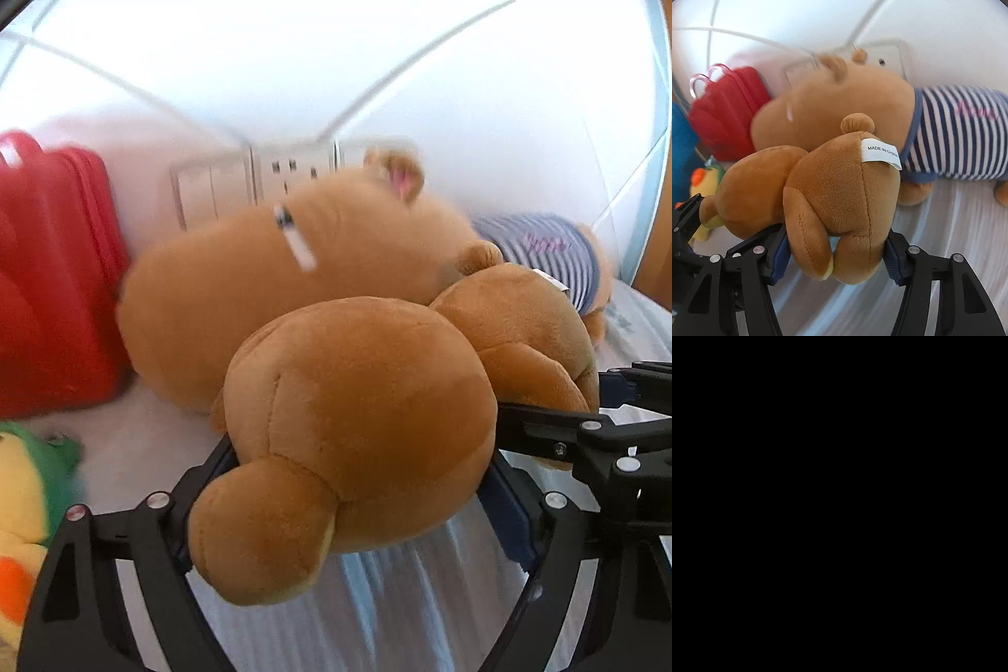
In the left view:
Estimate how far from the lens the socket plate located at (x=293, y=171) is. In centimeters, please. Maybe 29.6 cm.
Please tell me the depth of the small brown teddy located at (x=366, y=408) as seen from the camera. In centimeters, please. 7.7 cm from the camera.
Distance of pixel (x=437, y=572) from the lens (centimeters)? Estimated at 13.7 cm.
Could you figure out which of pixel (x=212, y=295) and pixel (x=226, y=104) is farther away? Pixel (x=226, y=104) is further away.
farther from camera: pixel (x=495, y=125) than pixel (x=598, y=206)? Reply YES or NO. NO
Pixel (x=223, y=346) is how far from the camera (centimeters)? Maybe 18.9 cm.
How far does pixel (x=474, y=488) lie from the point of view of this shot (centimeters)? That's 8.1 cm.
